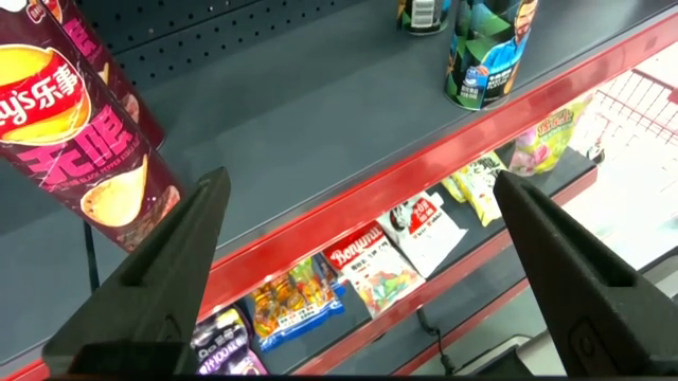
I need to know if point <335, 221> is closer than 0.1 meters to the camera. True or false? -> False.
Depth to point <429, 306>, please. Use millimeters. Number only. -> 1029
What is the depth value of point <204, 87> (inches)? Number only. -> 17
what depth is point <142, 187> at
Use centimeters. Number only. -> 22
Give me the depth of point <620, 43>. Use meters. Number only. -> 0.39
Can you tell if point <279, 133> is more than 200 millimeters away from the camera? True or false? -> True.
